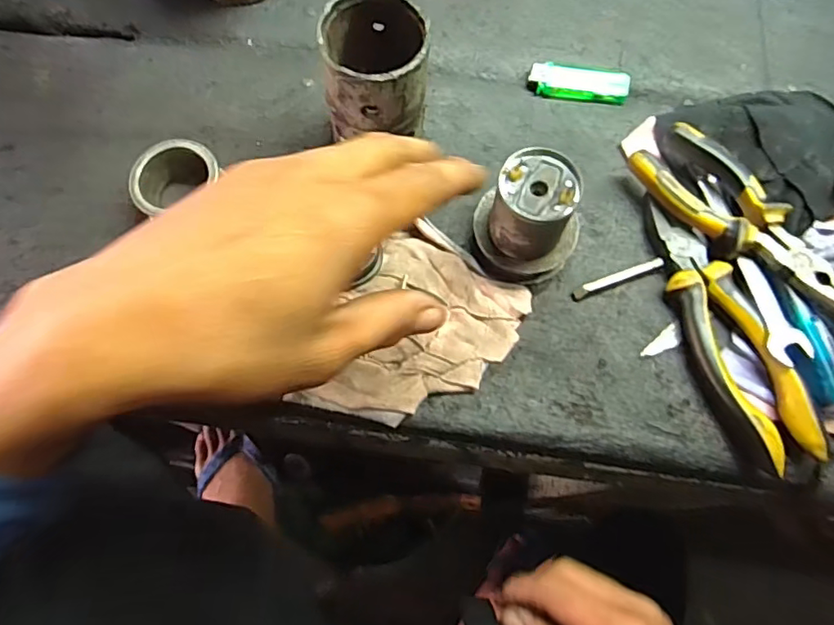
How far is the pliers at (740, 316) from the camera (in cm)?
37.5
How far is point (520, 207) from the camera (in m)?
0.344
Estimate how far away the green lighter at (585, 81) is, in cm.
44.5
